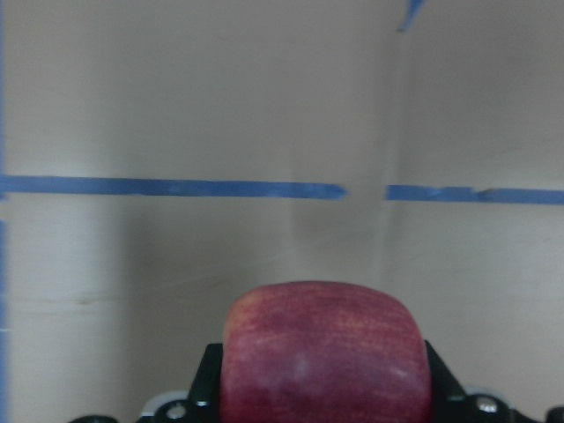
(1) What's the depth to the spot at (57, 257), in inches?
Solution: Estimated at 9.4 in.
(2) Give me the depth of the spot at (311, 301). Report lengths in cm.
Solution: Looks like 14.4 cm.
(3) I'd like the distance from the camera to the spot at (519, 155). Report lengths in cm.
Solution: Roughly 26.6 cm from the viewpoint.
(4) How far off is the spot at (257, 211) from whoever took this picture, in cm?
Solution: 25.0 cm from the camera.
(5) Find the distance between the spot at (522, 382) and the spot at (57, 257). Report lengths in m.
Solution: That's roughly 0.323 m.
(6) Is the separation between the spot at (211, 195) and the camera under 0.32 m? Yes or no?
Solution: yes
